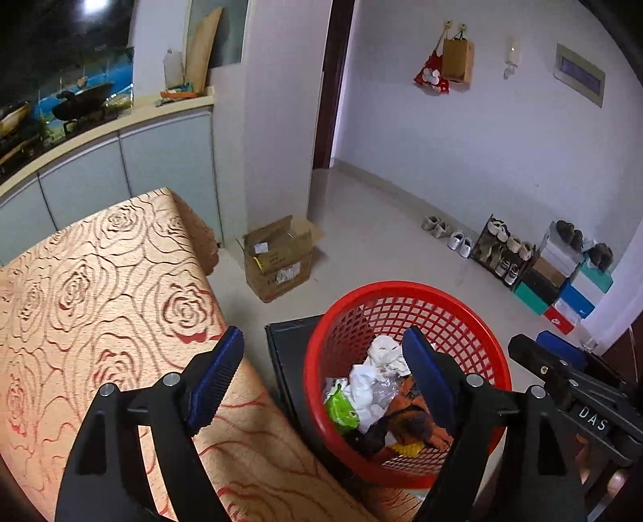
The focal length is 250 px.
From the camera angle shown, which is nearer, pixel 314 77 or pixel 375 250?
pixel 314 77

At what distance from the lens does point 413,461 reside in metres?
0.185

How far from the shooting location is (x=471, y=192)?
1.478m

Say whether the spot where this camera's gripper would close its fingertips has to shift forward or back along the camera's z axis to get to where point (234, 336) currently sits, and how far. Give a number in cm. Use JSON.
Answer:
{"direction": "back", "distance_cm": 2.8}

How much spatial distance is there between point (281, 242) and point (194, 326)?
80.6 centimetres

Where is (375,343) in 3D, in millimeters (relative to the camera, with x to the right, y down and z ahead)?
(65, 92, 283)

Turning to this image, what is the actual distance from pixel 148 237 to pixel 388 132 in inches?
77.62

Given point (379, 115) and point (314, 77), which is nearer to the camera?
point (314, 77)

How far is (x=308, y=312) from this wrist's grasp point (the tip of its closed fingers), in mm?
915

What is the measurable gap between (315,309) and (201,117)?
0.929 m

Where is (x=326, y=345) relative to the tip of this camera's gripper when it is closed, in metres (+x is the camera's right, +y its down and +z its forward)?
(0.005, 0.034, 0.079)

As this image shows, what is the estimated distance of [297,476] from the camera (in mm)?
113

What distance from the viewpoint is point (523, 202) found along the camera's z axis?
1199 mm

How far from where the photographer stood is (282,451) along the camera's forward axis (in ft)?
0.409

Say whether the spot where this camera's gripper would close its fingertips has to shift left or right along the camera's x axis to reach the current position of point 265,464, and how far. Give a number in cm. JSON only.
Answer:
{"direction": "left", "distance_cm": 3.5}

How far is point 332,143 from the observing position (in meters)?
2.140

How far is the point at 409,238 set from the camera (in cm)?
152.0

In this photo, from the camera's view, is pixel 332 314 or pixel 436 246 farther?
pixel 436 246

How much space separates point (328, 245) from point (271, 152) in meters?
0.664

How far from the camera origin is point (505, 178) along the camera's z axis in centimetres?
123.4

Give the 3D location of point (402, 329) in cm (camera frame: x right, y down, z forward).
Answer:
(10.1, 7.8, 29.0)

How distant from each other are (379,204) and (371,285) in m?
1.678

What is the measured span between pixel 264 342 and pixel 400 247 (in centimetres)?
97.0

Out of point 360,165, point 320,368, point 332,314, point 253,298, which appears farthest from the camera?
point 360,165

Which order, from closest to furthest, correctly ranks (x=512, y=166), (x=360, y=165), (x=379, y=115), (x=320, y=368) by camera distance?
(x=320, y=368), (x=512, y=166), (x=379, y=115), (x=360, y=165)

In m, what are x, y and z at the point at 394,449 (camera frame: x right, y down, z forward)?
(0.083, 0.209, 0.218)

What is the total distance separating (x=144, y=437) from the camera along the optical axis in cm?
10.7
